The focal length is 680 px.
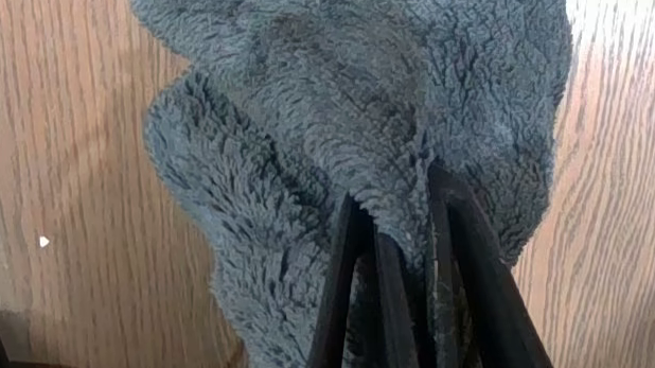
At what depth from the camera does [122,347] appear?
55.3cm

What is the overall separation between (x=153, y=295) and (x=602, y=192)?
1.134 ft

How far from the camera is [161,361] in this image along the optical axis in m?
0.56

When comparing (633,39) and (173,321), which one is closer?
(633,39)

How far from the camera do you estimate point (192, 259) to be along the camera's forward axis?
0.52 m

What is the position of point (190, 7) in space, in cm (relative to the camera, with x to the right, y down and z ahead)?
(-2.9, -3.7, 14.9)

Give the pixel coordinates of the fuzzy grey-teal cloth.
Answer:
(359, 25)

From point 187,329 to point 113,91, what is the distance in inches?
7.57

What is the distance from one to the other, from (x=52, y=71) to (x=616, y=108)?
38.4 centimetres

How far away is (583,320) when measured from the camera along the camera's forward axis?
52.2 centimetres

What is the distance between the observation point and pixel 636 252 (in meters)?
0.50

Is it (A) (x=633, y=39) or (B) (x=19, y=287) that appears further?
(B) (x=19, y=287)

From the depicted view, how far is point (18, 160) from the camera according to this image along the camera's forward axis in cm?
50.2

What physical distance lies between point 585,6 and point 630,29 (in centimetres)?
3.4

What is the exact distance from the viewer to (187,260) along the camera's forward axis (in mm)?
522

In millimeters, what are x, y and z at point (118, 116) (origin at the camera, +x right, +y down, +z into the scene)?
(-145, -46, 485)

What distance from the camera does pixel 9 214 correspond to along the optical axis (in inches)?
20.39
